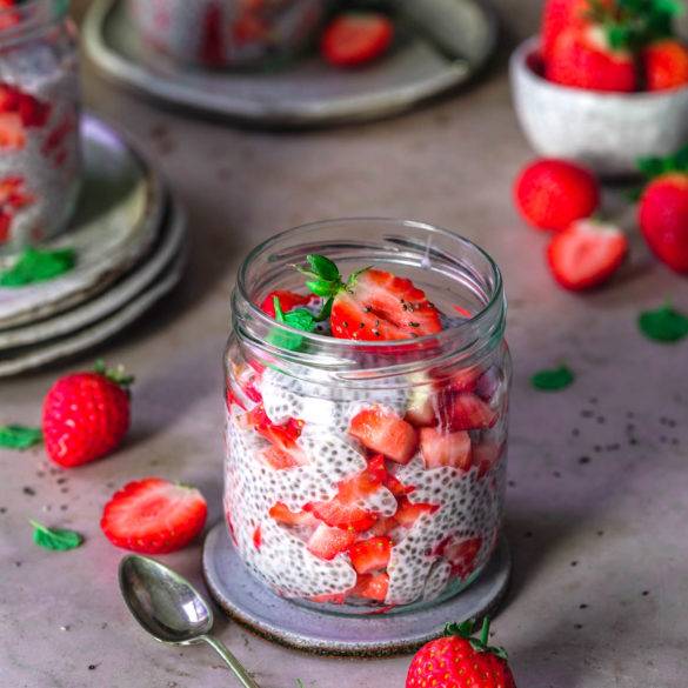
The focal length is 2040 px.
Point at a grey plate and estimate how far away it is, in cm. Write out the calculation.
Position in the image: (340, 626)
Edge pixels: (215, 600), (493, 609)
Size in the image = √((493 − 215)² + (609 − 600)²) = 278 px
Actual size ≈ 8.0 cm
Depth = focal length × actual size ÷ size in the image = 2040 × 8.0 ÷ 278 = 58.7 cm
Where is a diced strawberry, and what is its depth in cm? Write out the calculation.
Position in the image: (385, 434)
Edge pixels: (354, 416), (414, 451)
Size in the image = √((414 − 354)² + (451 − 416)²) = 69 px
Actual size ≈ 1.8 cm
Depth = focal length × actual size ÷ size in the image = 2040 × 1.8 ÷ 69 = 53.2 cm
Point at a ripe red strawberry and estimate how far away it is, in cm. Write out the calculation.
Position in the image: (154, 516)
Edge pixels: (100, 522), (207, 509)
Size in the image = √((207 − 100)² + (522 − 509)²) = 108 px
Actual size ≈ 3.3 cm
Depth = focal length × actual size ÷ size in the image = 2040 × 3.3 ÷ 108 = 62.3 cm
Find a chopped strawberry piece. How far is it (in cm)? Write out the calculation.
Position in the image: (586, 254)
Edge pixels: (550, 269), (625, 236)
Size in the image = √((625 − 550)² + (269 − 236)²) = 82 px
Actual size ≈ 3.0 cm
Depth = focal length × actual size ÷ size in the image = 2040 × 3.0 ÷ 82 = 74.6 cm
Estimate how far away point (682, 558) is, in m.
0.62
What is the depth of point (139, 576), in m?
0.60
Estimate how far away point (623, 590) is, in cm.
60.6
